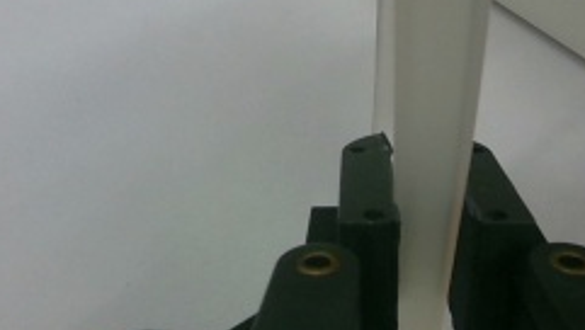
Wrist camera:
Tell me how far into the scene pixel (108, 3) sits, measured from the camera.
A) 29 centimetres
B) 45 centimetres
A

If I'm looking through this camera, how far away is pixel (115, 314)?
A) 40 centimetres
B) 19 centimetres
B

How far is pixel (112, 328) from me, looking through this camera?
A) 6 centimetres
B) 19 centimetres
C) 10 centimetres
B

